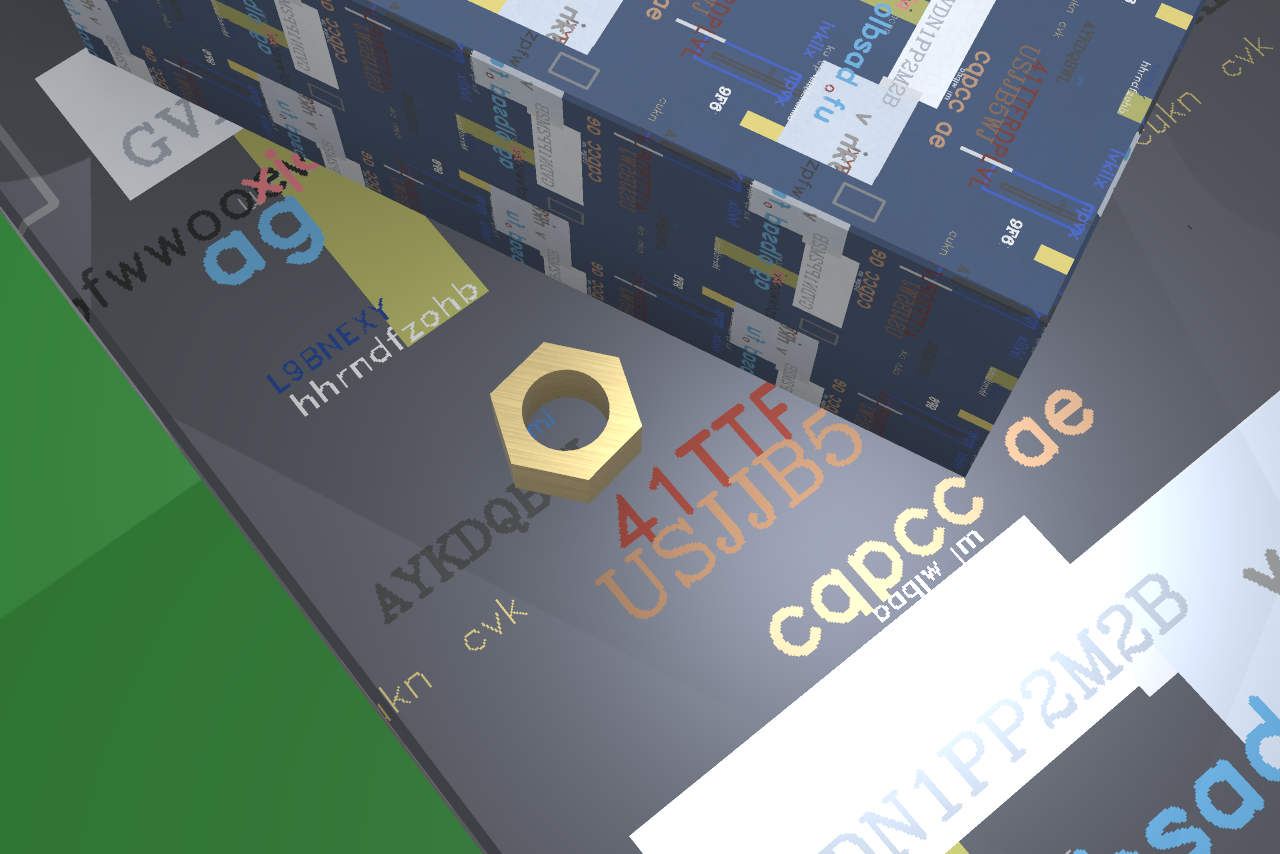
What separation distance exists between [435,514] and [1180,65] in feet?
0.61

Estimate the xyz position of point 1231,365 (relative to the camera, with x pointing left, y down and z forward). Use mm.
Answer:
(-119, -12, 344)

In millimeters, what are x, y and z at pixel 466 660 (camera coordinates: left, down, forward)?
(32, 44, 320)

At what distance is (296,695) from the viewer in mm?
1062

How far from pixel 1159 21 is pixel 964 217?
0.170ft

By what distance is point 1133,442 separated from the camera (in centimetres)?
33.8

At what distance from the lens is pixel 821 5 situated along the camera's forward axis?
29.0 centimetres

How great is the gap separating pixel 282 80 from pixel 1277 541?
21.2 cm

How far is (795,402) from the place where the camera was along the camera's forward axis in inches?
13.39

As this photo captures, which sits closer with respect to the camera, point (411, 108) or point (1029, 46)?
point (1029, 46)

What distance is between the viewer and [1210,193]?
35.9 centimetres

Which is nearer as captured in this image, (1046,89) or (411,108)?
(1046,89)

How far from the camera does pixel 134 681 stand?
3.492ft

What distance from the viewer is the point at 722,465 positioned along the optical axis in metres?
0.34

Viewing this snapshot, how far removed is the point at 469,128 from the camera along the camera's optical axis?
31.0cm

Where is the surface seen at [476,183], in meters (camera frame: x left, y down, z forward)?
(0.031, -0.047, 0.328)

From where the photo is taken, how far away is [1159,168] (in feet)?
1.18

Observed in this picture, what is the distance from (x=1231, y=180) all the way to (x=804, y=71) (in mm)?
123

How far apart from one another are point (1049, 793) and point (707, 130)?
135 millimetres

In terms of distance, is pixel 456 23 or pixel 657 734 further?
pixel 657 734

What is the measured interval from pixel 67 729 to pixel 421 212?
798mm
